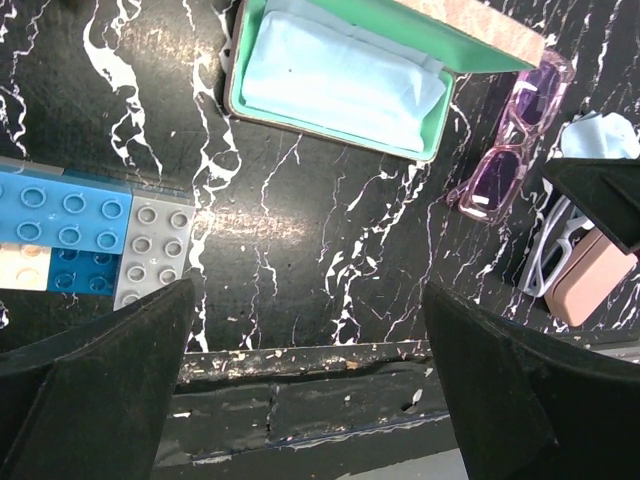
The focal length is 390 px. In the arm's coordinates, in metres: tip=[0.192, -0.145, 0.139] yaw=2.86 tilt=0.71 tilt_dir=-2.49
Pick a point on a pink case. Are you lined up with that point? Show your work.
Pink case: pixel (596, 267)
Where the gripper would land if lowered straight down: (221, 215)
Gap right in the image ≈ 0.396 m
Gap up in the image ≈ -0.092 m
Image right, in the arm's axes = (cos(yaw), sin(yaw)) = (cos(2.86), sin(2.86)) = (-0.961, 0.278)
Image up, in the arm's axes = (-sin(yaw), cos(yaw)) = (-0.278, -0.961)
Move = gap right × image right + gap up × image up = 0.396 × (-0.961, 0.278) + (-0.092) × (-0.278, -0.961) = (-0.355, 0.199) m
Goal = tip + move = (0.192, -0.145) + (-0.355, 0.199) = (-0.163, 0.054) m
Distance to move = √((-0.355)² + 0.199²) = 0.407 m
Lined up (within 0.02 m)? 0.407 ≥ 0.02, so no
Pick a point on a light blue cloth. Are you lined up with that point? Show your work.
Light blue cloth: pixel (596, 135)
Where the gripper would land if lowered straight down: (221, 215)
Gap right in the image ≈ 0.363 m
Gap up in the image ≈ 0.048 m
Image right, in the arm's axes = (cos(yaw), sin(yaw)) = (cos(2.86), sin(2.86)) = (-0.961, 0.278)
Image up, in the arm's axes = (-sin(yaw), cos(yaw)) = (-0.278, -0.961)
Move = gap right × image right + gap up × image up = 0.363 × (-0.961, 0.278) + 0.048 × (-0.278, -0.961) = (-0.362, 0.055) m
Goal = tip + move = (0.192, -0.145) + (-0.362, 0.055) = (-0.170, -0.090) m
Distance to move = √((-0.362)² + 0.055²) = 0.366 m
Lined up (within 0.02 m)? 0.366 ≥ 0.02, so no
